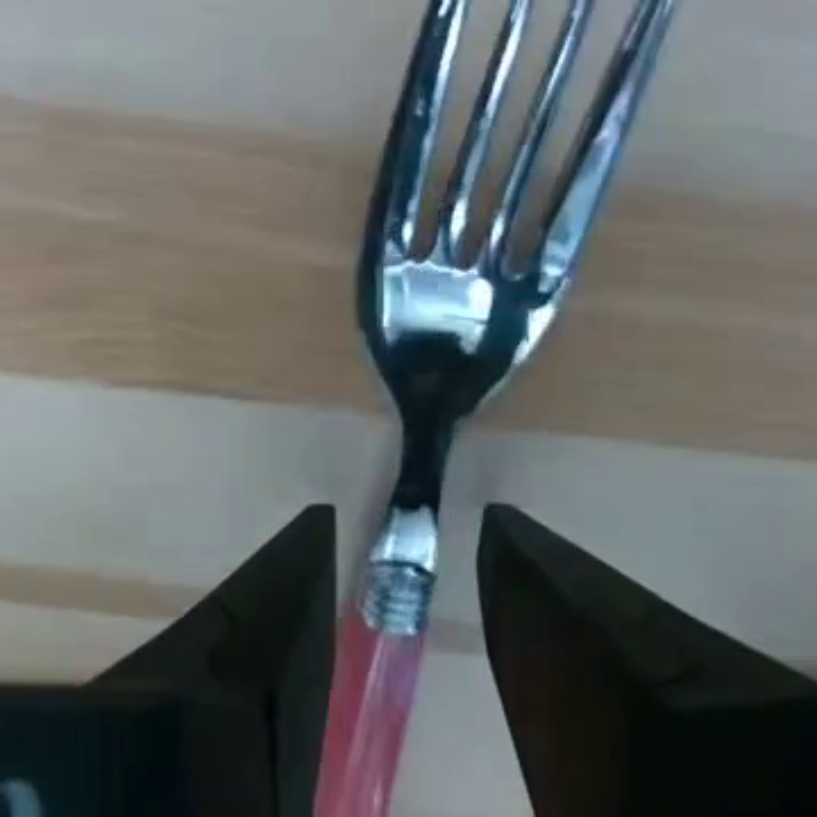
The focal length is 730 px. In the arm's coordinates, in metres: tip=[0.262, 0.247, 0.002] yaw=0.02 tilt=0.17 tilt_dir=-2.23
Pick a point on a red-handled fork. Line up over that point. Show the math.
Red-handled fork: pixel (477, 273)
Spot straight below the gripper: (408, 541)
Offset right in the picture ≈ 0.007 m
Offset up in the picture ≈ 0.040 m
Picture right, in the arm's axes = (cos(yaw), sin(yaw)) = (cos(0.02), sin(0.02)) = (1.000, 0.020)
Picture up, in the arm's axes = (-sin(yaw), cos(yaw)) = (-0.020, 1.000)
Move = offset right × picture right + offset up × picture up = 0.007 × (1.000, 0.020) + 0.040 × (-0.020, 1.000) = (0.006, 0.040) m
New position = tip + move = (0.262, 0.247) + (0.006, 0.040) = (0.268, 0.287) m
Length of the move = √(0.006² + 0.040²) = 0.040 m
Lined up to begin with (within 0.02 m)? 0.040 ≥ 0.02, so no
